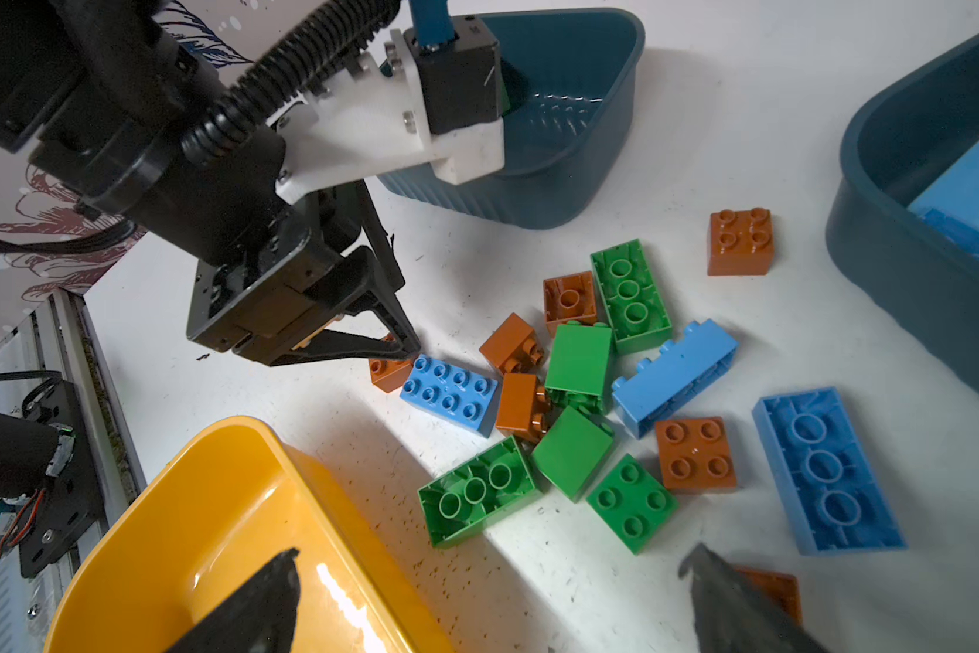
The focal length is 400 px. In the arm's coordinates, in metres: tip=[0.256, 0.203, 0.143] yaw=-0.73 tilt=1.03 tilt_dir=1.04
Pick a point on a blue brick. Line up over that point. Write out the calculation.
Blue brick: at (456, 394)
Where the gripper would land: (576, 582)
Error right in the picture: about -0.061 m
Error up in the picture: about 0.098 m
Picture right, in the arm's axes = (cos(yaw), sin(yaw)) = (cos(-0.73), sin(-0.73)) = (0.745, -0.667)
Picture up, in the arm's axes = (-sin(yaw), cos(yaw)) = (0.667, 0.745)
Move = error right * picture right + error up * picture up = -0.061 * (0.745, -0.667) + 0.098 * (0.667, 0.745) = (0.020, 0.114) m
New position = tip + move = (0.256, 0.203) + (0.020, 0.114) = (0.276, 0.317) m
Length of the move = sqrt(0.020^2 + 0.114^2) = 0.116 m
Already lined up (within 0.02 m)? 0.116 >= 0.02, so no
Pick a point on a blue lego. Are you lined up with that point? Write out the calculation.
Blue lego: at (839, 514)
Where the gripper would land: (576, 582)
Error right in the picture: about 0.117 m
Error up in the picture: about 0.022 m
Picture right, in the arm's axes = (cos(yaw), sin(yaw)) = (cos(-0.73), sin(-0.73)) = (0.745, -0.667)
Picture up, in the arm's axes = (-sin(yaw), cos(yaw)) = (0.667, 0.745)
Move = error right * picture right + error up * picture up = 0.117 * (0.745, -0.667) + 0.022 * (0.667, 0.745) = (0.102, -0.062) m
New position = tip + move = (0.256, 0.203) + (0.102, -0.062) = (0.358, 0.141) m
Length of the move = sqrt(0.102^2 + (-0.062)^2) = 0.119 m
Lined up (within 0.02 m)? 0.119 >= 0.02, so no
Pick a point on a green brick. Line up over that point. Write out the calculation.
Green brick: at (628, 289)
Where the gripper would land: (576, 582)
Error right in the picture: about 0.053 m
Error up in the picture: about 0.148 m
Picture right, in the arm's axes = (cos(yaw), sin(yaw)) = (cos(-0.73), sin(-0.73)) = (0.745, -0.667)
Picture up, in the arm's axes = (-sin(yaw), cos(yaw)) = (0.667, 0.745)
Move = error right * picture right + error up * picture up = 0.053 * (0.745, -0.667) + 0.148 * (0.667, 0.745) = (0.138, 0.075) m
New position = tip + move = (0.256, 0.203) + (0.138, 0.075) = (0.394, 0.278) m
Length of the move = sqrt(0.138^2 + 0.075^2) = 0.157 m
Already lined up (within 0.02 m)? 0.157 >= 0.02, so no
